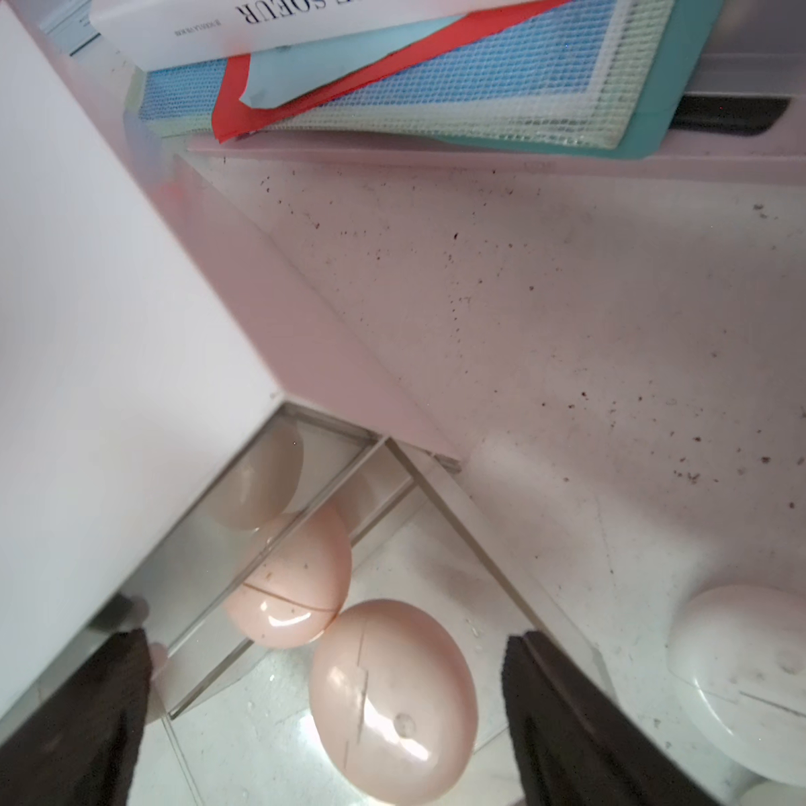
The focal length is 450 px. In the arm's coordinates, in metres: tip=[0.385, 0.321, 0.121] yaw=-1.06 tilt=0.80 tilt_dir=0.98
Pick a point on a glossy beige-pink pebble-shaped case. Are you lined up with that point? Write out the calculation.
Glossy beige-pink pebble-shaped case: pixel (393, 698)
Spot straight below the gripper: (395, 623)
Gap right in the image ≈ 0.001 m
Gap up in the image ≈ -0.017 m
Image right, in the arm's axes = (cos(yaw), sin(yaw)) = (cos(-1.06), sin(-1.06)) = (0.489, -0.872)
Image up, in the arm's axes = (-sin(yaw), cos(yaw)) = (0.872, 0.489)
Move = gap right × image right + gap up × image up = 0.001 × (0.489, -0.872) + (-0.017) × (0.872, 0.489) = (-0.014, -0.009) m
Target = tip + move = (0.385, 0.321) + (-0.014, -0.009) = (0.371, 0.312) m
Length of the move = √((-0.014)² + (-0.009)²) = 0.017 m
Lined up (within 0.02 m)? 0.017 < 0.02, so yes
